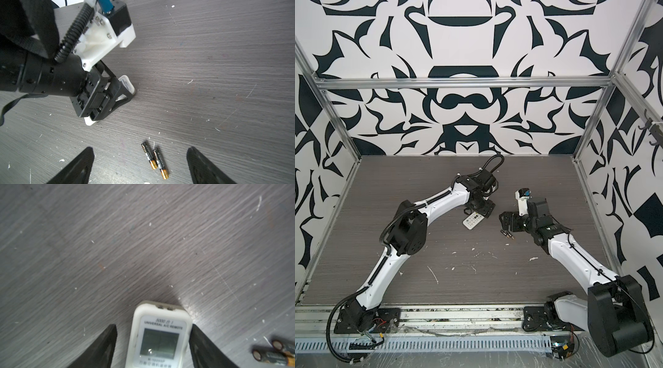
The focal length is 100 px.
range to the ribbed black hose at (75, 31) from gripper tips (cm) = 12
